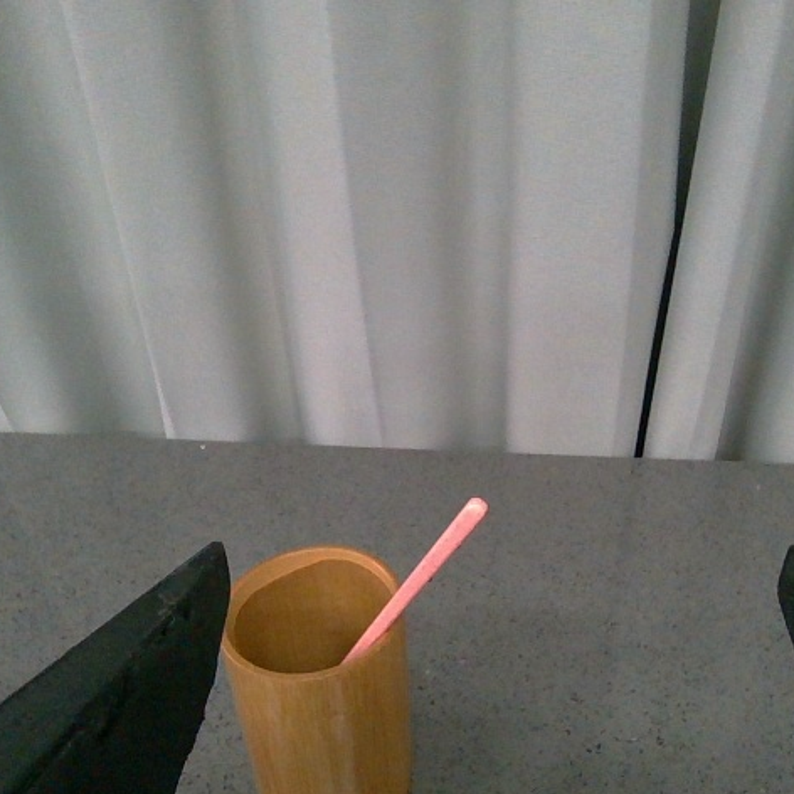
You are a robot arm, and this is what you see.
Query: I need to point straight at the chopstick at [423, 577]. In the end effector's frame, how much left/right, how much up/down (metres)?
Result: Left by 0.014m; down by 0.113m
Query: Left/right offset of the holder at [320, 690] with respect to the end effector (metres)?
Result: Left by 0.055m
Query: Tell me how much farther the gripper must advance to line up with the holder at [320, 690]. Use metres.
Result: 0.099m
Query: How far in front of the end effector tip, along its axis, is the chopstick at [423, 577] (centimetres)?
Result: 11.4cm
